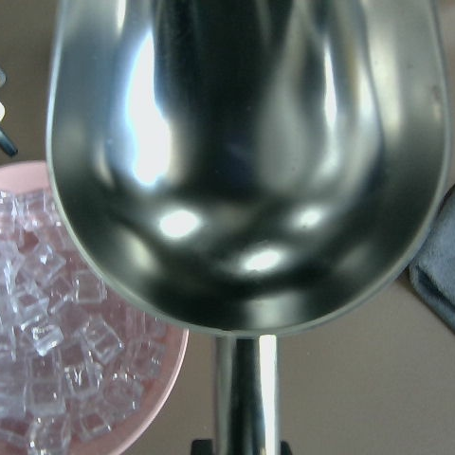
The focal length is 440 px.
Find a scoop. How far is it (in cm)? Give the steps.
Position in the image: (248, 152)
Opposite edges: (68, 227), (427, 227)
Apparent span = 427 − 68 = 359 px
Physical span ≈ 9.3 cm
Depth = focal length × physical span ÷ apparent span = 440 × 9.3 ÷ 359 = 11.4 cm
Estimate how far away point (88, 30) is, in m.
0.114
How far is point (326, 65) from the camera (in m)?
0.122
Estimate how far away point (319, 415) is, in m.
0.350
